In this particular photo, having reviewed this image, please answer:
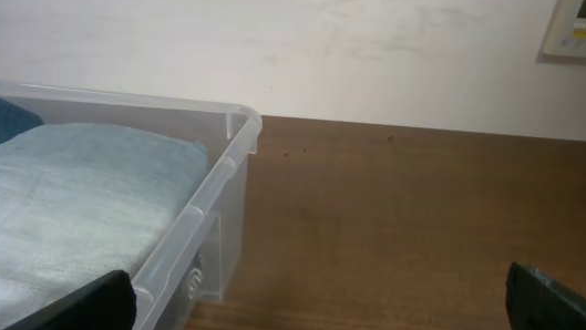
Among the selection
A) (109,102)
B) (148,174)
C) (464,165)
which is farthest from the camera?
(464,165)

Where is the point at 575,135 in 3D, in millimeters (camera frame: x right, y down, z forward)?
(492, -51, 602)

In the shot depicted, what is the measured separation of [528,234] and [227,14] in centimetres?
50.5

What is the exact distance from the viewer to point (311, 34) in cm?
56.0

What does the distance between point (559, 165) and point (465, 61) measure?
0.21m

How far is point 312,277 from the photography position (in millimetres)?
321

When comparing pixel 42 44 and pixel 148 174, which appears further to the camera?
pixel 42 44

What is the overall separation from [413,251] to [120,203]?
269mm

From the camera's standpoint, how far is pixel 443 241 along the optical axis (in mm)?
368

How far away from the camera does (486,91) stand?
1.898ft

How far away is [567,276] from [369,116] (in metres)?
0.37

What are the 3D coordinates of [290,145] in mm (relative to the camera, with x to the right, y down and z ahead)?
(-3, -29, 538)

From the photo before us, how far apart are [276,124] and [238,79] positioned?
10.0 cm

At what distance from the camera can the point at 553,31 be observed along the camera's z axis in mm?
509

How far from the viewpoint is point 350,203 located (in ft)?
1.38

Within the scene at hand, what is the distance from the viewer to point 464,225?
1.288 feet

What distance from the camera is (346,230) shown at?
37.7 cm

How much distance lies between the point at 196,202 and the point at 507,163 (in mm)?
496

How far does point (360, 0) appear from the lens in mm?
527

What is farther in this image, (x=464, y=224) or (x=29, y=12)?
(x=29, y=12)

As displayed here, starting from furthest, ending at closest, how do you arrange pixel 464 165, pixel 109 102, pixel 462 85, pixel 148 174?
1. pixel 462 85
2. pixel 464 165
3. pixel 109 102
4. pixel 148 174

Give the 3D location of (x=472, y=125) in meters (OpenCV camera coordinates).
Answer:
(0.313, -0.069, 0.613)

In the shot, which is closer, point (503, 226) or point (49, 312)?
point (49, 312)
